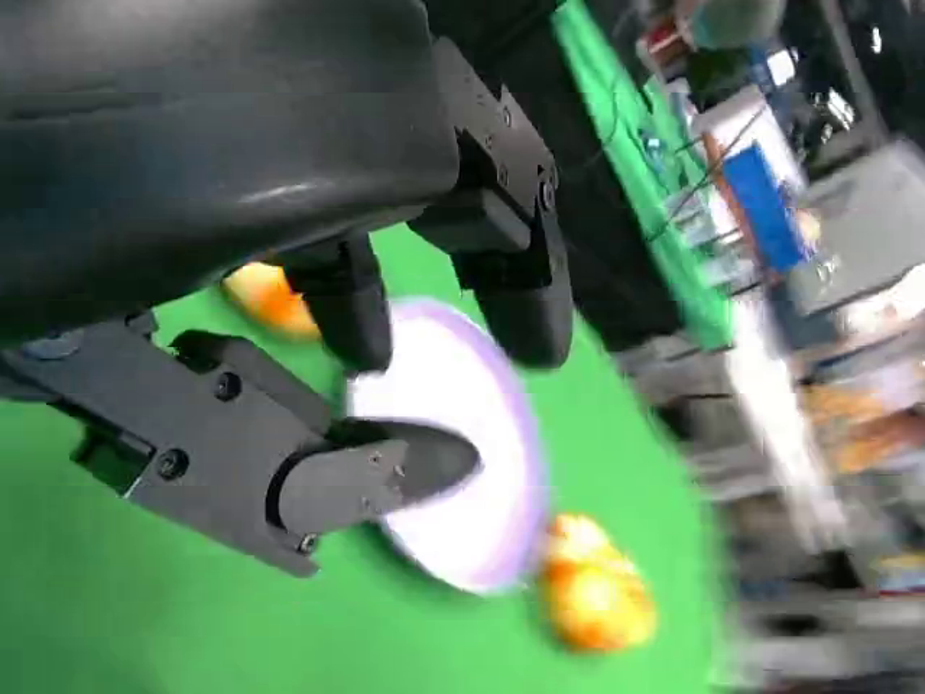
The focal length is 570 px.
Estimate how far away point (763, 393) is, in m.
1.359
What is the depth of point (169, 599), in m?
0.225
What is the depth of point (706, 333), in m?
1.070
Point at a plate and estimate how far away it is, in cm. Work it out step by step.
Location: (473, 535)
Edges: (408, 300), (494, 592)
Span in the image = √((494 − 408)² + (592 − 300)²) = 304 px
True span ≈ 20.0 cm
Distance from the camera = focal length × true span ÷ span in the image = 570 × 20.0 ÷ 304 = 37.5 cm
